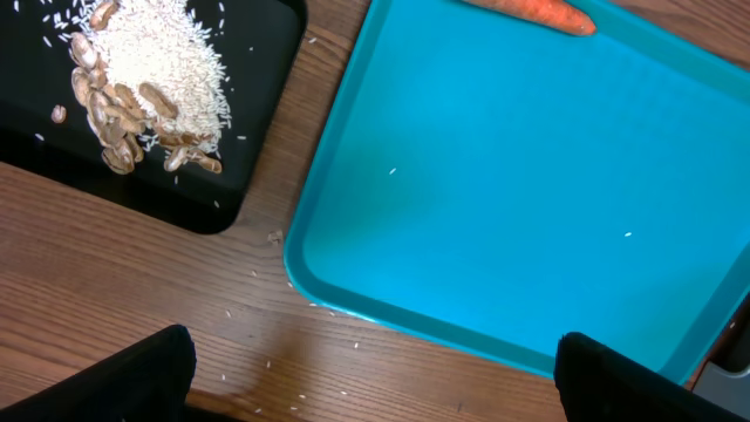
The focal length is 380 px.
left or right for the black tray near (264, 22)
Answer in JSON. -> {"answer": "left"}
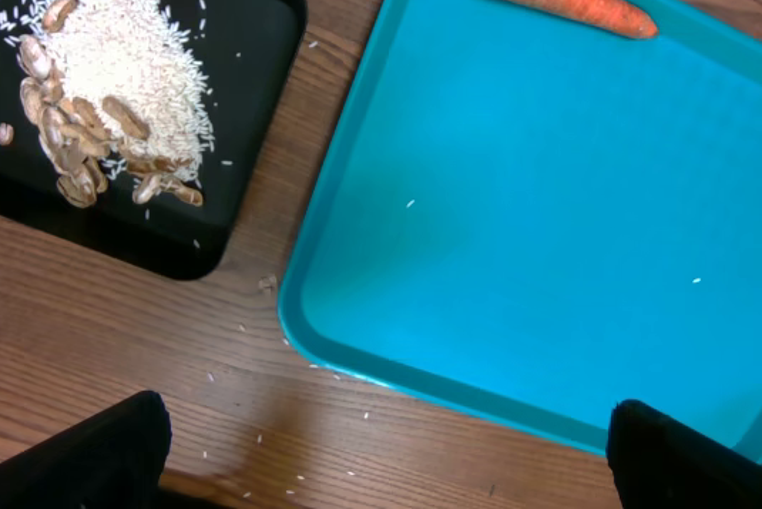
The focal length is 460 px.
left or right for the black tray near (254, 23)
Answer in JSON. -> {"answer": "left"}
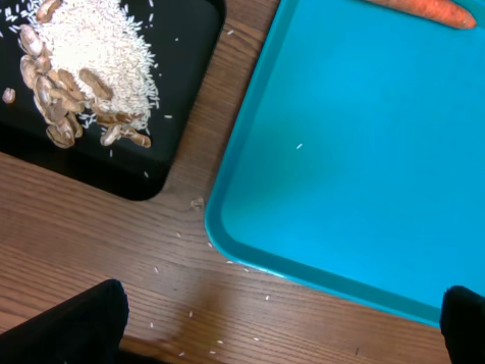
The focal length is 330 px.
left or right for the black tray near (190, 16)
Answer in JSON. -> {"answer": "left"}
